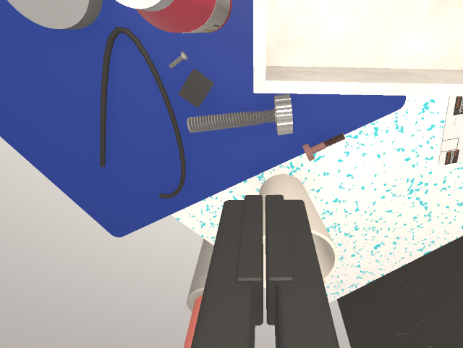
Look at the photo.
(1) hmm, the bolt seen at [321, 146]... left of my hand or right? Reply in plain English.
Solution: Aligning the TCP with the bolt seen at [321, 146] requires a shift to the right.
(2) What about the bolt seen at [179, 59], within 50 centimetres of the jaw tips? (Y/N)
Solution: Y
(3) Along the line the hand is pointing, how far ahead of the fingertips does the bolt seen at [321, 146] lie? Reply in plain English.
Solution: In the gripper's forward direction, the gap from the tips to the bolt seen at [321, 146] measures 6.7 inches.
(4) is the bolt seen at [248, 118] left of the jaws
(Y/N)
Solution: Y
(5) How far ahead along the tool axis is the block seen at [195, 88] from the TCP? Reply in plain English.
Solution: The remaining forward travel before the fingers are even with the block seen at [195, 88] is 6.6 inches.
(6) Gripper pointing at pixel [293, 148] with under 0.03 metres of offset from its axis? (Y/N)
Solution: N
